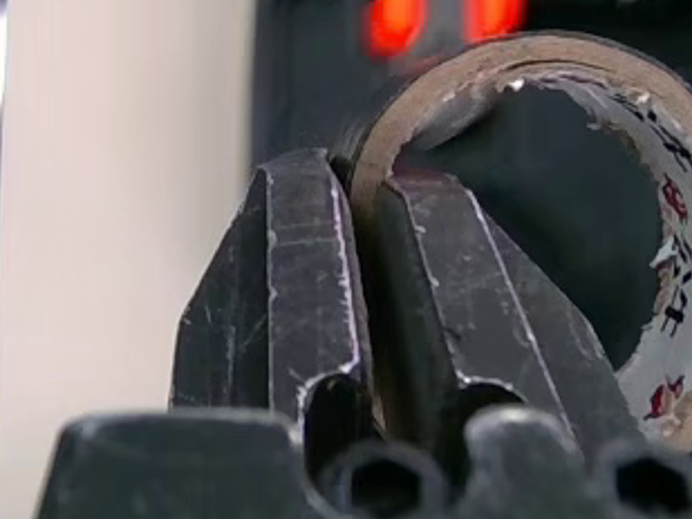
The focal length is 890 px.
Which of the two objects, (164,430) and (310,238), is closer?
(164,430)

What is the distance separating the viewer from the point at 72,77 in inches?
7.64

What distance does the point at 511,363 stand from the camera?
2.53 inches

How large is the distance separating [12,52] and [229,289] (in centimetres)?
15.0

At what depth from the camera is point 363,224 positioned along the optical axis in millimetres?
88

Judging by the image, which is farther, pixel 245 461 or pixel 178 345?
pixel 178 345

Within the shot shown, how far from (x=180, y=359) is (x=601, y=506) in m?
0.035

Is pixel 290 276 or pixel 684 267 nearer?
pixel 290 276

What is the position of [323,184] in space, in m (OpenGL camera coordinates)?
(-0.002, 0.007, -0.082)

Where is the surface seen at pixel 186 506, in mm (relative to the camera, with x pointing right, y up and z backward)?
(-8, -13, -47)

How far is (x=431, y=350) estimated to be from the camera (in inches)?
2.58

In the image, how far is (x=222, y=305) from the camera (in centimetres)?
7.2

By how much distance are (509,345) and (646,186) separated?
0.058 m

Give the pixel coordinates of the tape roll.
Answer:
(637, 218)

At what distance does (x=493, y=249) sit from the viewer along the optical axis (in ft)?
0.247

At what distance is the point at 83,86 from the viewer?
0.634 feet

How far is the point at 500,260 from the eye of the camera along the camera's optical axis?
0.243ft
